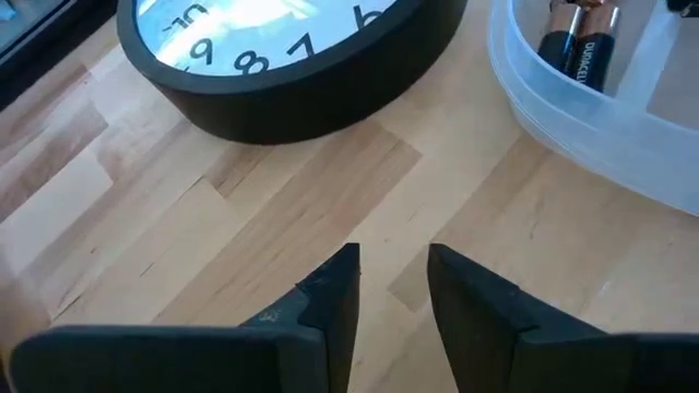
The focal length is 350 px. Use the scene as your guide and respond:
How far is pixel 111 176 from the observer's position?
0.20m

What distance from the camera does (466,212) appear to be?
14.7 centimetres

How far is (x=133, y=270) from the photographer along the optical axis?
0.18 metres

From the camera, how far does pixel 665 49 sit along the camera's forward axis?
0.15 meters

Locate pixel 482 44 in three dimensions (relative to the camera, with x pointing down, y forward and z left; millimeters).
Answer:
(-78, 177, -65)

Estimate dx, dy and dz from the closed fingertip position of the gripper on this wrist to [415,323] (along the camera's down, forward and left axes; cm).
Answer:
(2.9, 2.6, -1.4)

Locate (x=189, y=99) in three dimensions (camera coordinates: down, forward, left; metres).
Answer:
(-0.046, 0.165, 0.076)

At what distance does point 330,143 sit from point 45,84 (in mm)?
236

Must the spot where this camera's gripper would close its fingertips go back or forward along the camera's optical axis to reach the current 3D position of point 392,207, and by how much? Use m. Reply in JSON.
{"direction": "forward", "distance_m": 0.046}

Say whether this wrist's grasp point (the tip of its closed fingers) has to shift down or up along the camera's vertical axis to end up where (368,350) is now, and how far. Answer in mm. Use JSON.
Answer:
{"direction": "down", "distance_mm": 39}

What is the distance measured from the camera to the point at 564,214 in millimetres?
137

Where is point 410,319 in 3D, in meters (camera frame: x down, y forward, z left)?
(0.046, 0.136, -0.022)

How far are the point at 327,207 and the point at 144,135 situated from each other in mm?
130

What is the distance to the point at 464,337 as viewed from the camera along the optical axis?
0.07 metres

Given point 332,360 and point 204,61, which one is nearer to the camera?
point 332,360

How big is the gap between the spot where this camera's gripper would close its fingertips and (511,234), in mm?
61

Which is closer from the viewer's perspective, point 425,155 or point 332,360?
point 332,360

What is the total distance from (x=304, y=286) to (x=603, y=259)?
0.11 m

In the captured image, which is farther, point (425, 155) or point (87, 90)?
point (87, 90)

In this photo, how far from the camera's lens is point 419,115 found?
0.17m

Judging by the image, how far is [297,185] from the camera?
172mm

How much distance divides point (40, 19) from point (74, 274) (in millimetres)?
211

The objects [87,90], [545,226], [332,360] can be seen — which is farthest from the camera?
[87,90]

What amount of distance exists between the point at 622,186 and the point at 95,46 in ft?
1.12

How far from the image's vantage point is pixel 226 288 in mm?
160

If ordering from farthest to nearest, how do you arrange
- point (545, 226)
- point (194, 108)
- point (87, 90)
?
point (87, 90) → point (194, 108) → point (545, 226)

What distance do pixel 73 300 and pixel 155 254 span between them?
4.9 centimetres
